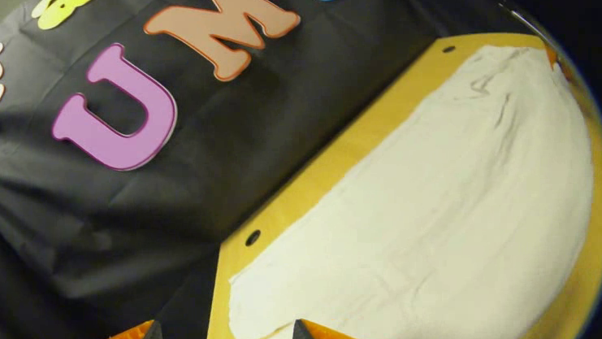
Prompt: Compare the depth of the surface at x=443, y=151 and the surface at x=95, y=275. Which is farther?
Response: the surface at x=95, y=275

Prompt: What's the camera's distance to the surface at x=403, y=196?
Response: approx. 35.5cm

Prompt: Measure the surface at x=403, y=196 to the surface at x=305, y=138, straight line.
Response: approx. 37.4cm

